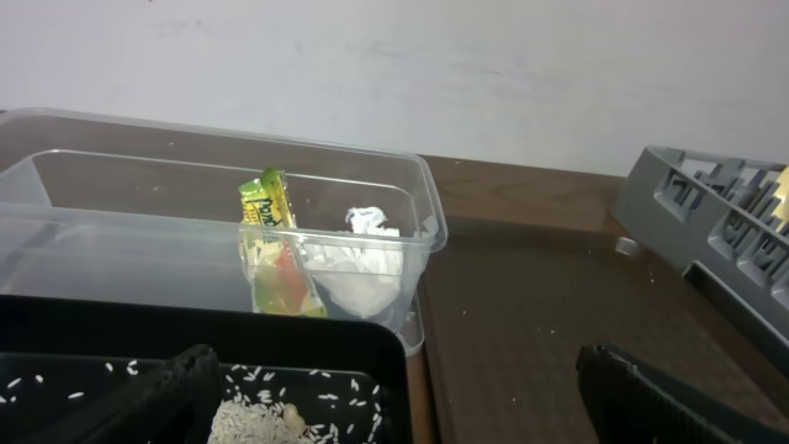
Query: The black tray at (64, 337): still ahead of the fingertips after they advance 70 mm in the direction they face?
Result: yes
Query: What left-right shift would put the TCP in line with the dark brown serving tray at (535, 291)? A rough figure will do.
Result: 132 mm to the right
Query: How far does the camera sit from the dark brown serving tray at (535, 291)? A rough figure will do.
Result: 382 mm
Query: distance left right from fingers to the black tray at (64, 337)? A rough figure will do.
Result: 206 mm to the left
